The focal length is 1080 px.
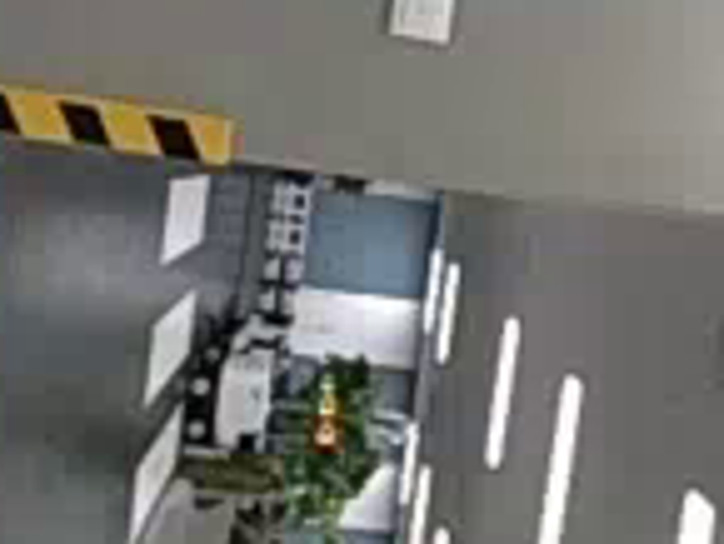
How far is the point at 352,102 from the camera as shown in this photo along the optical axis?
225.5 cm

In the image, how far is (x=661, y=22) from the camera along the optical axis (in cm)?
224.7

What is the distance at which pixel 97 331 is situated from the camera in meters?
5.29

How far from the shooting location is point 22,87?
2.24m

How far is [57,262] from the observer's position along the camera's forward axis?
4349mm

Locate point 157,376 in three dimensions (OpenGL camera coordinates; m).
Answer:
(-1.388, -0.710, -7.408)

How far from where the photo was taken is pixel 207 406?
955.4 cm

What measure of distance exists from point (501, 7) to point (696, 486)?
2.94m

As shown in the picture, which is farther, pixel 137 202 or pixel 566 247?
pixel 566 247

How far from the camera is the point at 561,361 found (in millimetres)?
7184

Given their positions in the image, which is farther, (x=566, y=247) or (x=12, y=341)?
(x=566, y=247)

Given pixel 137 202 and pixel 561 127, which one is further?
pixel 137 202

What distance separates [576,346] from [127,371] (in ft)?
9.10

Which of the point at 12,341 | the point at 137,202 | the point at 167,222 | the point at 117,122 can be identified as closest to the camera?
the point at 117,122

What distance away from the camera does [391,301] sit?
1231.1 cm

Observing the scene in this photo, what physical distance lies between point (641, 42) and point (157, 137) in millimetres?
1034

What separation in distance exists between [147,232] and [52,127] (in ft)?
13.36

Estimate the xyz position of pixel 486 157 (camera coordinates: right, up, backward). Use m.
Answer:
(0.263, 0.243, -2.267)

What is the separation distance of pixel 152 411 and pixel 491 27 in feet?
18.03

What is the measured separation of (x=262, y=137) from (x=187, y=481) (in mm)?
7049

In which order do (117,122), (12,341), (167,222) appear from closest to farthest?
1. (117,122)
2. (12,341)
3. (167,222)

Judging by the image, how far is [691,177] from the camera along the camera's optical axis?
227.3 centimetres

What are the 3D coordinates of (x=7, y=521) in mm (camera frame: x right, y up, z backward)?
(-1338, -943, -4126)
